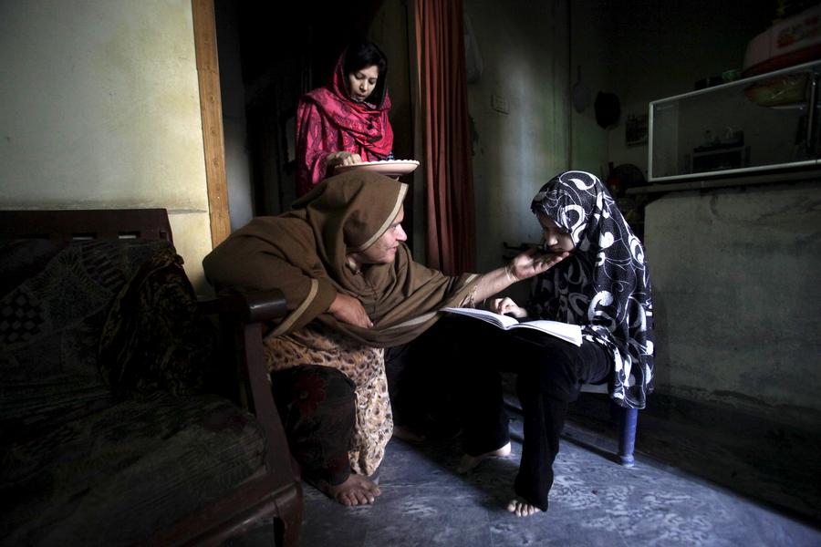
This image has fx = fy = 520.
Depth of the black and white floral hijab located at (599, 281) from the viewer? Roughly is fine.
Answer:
About 1.6m.
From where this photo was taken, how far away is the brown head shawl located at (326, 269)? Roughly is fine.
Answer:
About 1.6m.
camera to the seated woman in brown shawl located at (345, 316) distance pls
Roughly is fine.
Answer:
About 1.5m.
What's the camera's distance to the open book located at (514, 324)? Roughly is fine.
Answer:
About 1.5m.
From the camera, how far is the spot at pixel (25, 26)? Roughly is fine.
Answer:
About 1.6m.
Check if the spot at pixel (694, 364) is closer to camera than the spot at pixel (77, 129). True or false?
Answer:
False.
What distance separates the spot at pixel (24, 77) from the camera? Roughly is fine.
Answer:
About 1.6m.
